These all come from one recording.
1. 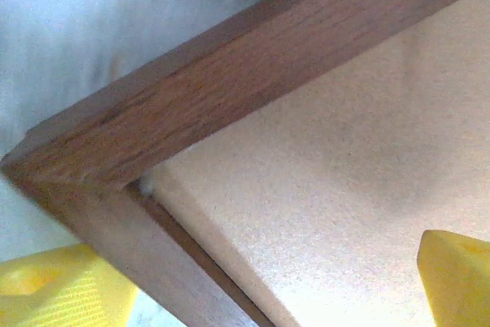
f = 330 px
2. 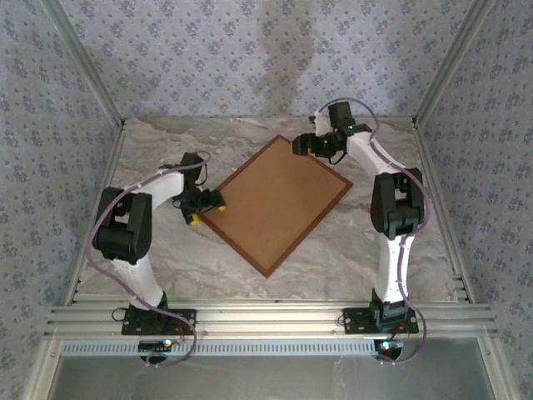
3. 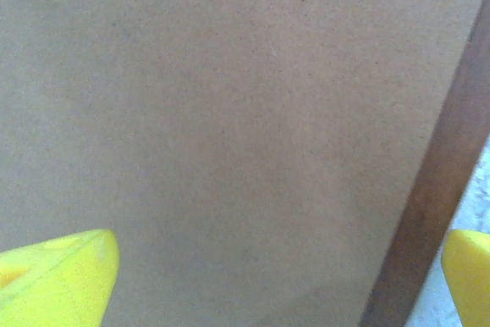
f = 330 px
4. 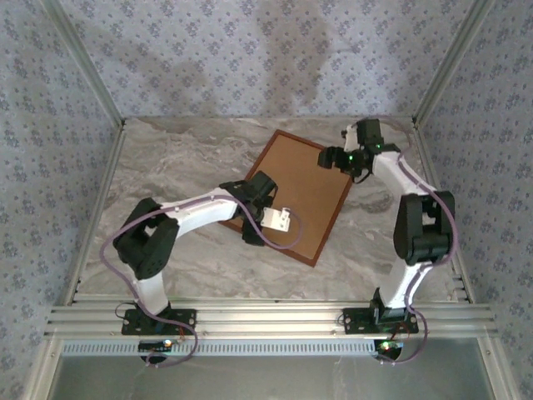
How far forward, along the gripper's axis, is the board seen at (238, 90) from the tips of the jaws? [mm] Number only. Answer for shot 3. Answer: 43
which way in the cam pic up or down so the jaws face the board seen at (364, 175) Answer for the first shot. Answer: up
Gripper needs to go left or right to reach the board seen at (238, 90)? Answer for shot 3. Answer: left
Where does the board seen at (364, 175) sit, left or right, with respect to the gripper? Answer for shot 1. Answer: right
